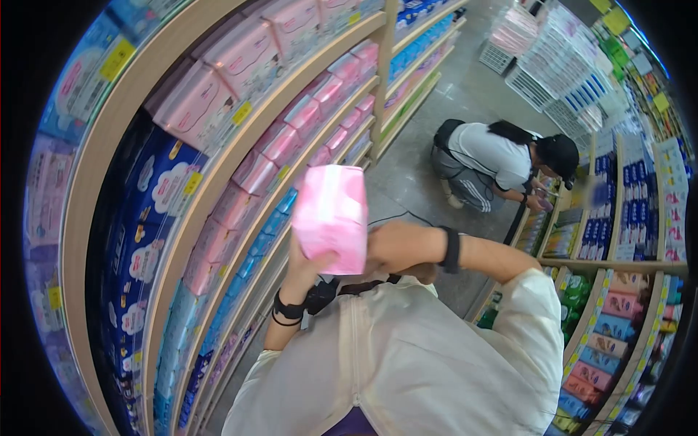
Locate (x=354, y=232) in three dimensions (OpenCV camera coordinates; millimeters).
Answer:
(-9, 3, 206)

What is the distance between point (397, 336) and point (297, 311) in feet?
0.590

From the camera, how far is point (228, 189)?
443 mm

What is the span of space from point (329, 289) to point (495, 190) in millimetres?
1074

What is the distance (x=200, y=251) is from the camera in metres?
0.433

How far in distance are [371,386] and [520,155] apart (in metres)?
1.073

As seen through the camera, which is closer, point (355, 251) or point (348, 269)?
point (355, 251)

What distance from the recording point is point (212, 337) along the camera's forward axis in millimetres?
681

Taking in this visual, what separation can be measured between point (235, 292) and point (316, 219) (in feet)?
2.202

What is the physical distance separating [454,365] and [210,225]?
0.544m

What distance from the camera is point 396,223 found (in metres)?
0.354

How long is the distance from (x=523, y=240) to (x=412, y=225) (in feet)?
4.452

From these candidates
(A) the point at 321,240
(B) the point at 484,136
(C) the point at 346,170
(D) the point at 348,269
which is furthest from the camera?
(B) the point at 484,136

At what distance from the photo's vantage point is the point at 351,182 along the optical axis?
23.2cm

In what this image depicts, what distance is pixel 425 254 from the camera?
0.309 metres

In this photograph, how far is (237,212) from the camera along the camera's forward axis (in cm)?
44.8

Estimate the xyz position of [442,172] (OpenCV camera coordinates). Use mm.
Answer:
(500, -363, 1321)

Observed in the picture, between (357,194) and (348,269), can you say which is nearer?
(357,194)

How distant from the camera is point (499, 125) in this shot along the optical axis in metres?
0.925

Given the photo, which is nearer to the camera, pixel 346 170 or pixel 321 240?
pixel 321 240

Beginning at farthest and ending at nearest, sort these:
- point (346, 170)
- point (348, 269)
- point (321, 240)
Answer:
point (348, 269) → point (346, 170) → point (321, 240)

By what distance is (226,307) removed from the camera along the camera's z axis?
664 millimetres

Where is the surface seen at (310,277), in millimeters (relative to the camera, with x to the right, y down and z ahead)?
(-68, 62, 278)
